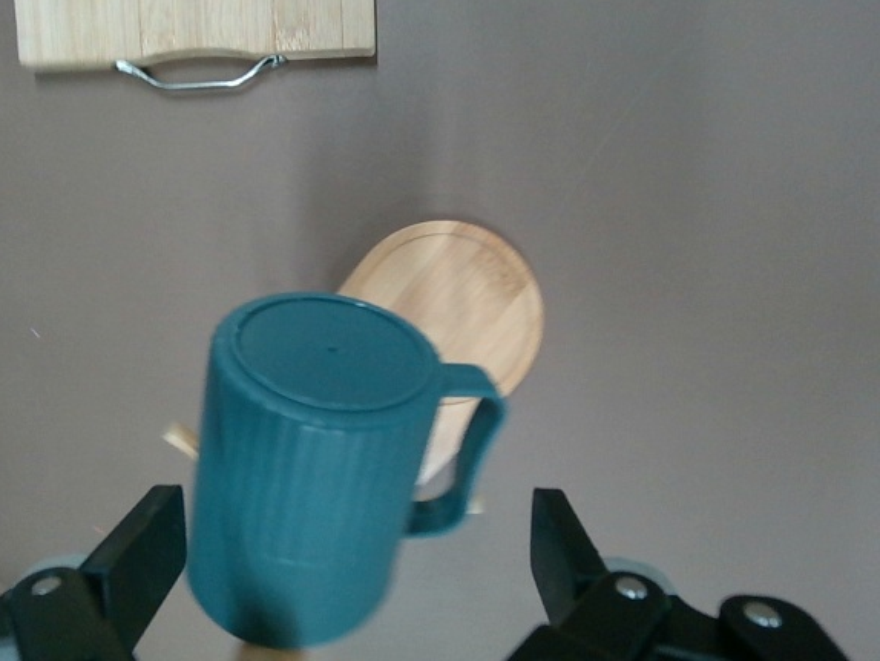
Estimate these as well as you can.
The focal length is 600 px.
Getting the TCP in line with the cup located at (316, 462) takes 1.1 cm left and 1.7 cm up.
